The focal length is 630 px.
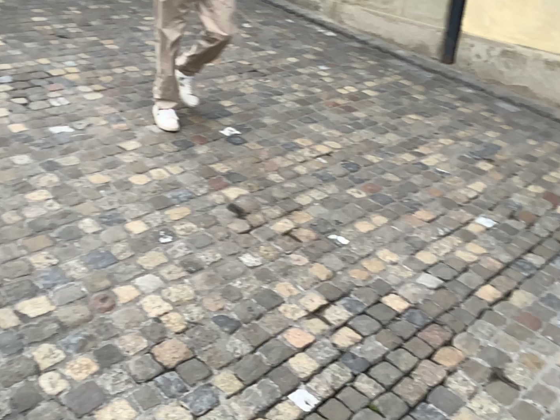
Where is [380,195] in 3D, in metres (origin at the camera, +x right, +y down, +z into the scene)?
(0.47, -0.07, 2.94)

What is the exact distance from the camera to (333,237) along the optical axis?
257 cm

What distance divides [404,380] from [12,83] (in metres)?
2.70

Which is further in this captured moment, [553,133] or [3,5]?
[3,5]

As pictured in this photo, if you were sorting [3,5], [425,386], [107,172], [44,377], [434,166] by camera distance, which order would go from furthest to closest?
[3,5] > [434,166] > [107,172] > [425,386] > [44,377]

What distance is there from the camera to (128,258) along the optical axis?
2.25m

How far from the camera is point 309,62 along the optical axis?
15.1 feet

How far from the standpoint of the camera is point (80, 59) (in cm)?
395

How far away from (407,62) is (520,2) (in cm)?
95

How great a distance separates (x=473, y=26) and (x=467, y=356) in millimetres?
3137

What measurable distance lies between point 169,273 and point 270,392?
61cm

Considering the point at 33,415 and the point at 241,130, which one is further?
the point at 241,130

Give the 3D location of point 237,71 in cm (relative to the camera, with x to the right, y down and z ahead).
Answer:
(-28, -93, 420)

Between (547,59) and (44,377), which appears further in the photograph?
(547,59)

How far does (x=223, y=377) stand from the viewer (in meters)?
1.84

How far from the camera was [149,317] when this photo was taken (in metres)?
2.00

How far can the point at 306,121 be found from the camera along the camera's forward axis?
11.8ft

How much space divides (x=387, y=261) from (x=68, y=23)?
128 inches

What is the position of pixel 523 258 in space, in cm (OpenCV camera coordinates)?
(100, 20, 265)

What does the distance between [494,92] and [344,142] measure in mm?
1683

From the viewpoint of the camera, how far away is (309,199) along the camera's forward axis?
2822mm

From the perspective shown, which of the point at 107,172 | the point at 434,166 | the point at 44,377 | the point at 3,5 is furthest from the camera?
the point at 3,5

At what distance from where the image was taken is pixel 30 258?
2.16 m
